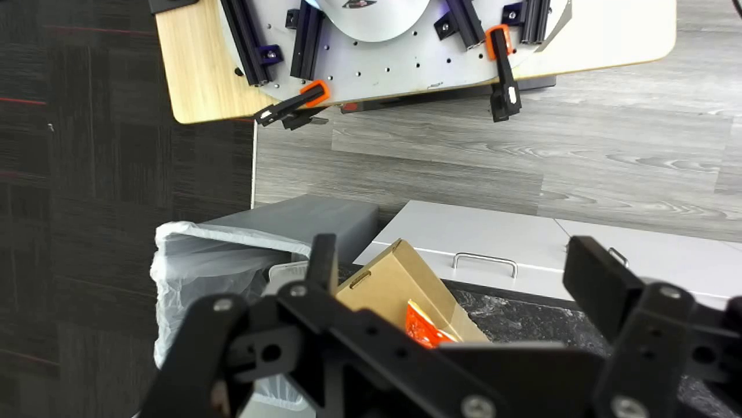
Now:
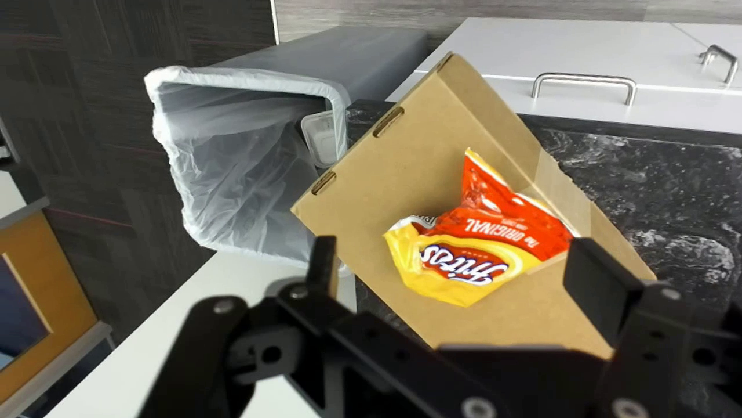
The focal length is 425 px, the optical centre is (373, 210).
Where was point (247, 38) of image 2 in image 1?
[226, 196]
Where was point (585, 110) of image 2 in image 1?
[485, 279]
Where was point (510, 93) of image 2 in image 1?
[438, 264]
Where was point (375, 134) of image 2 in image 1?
[351, 287]
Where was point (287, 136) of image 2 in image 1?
[256, 281]
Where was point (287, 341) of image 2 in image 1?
on the gripper
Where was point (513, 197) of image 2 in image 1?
[437, 332]
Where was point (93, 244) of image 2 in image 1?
[2, 384]
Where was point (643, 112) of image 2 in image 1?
[522, 283]
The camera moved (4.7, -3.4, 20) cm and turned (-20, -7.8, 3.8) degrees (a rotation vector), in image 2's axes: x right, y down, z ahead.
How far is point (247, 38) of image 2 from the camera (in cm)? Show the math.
In image 1: (226, 196)
Lens distortion: small
Without the rotation = (226, 196) rotated by (20, 7.8, -3.8) degrees = (275, 51)
Disparity in x = 275 - 247 = 28 px
Pixels from centre = 275 - 373 = -98 px
Depth = (focal length * move right - pixels from centre * move ahead) / disparity = (425 * 4.7 - (-98) * 20) / 28 = (1997.5 - (-1960)) / 28 = 3957.5 / 28 = 141.3 cm
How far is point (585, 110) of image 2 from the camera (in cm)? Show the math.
In image 1: (485, 279)
Lens distortion: small
Without the rotation = (485, 279) rotated by (20, 7.8, -3.8) degrees = (551, 119)
Disparity in x = 551 - 585 = -34 px
Pixels from centre = 551 - 373 = 178 px
Depth = (focal length * move right - pixels from centre * move ahead) / disparity = (425 * 4.7 - 178 * 20) / (-34) = (1997.5 - 3560) / (-34) = -1562.5 / (-34) = 46.0 cm
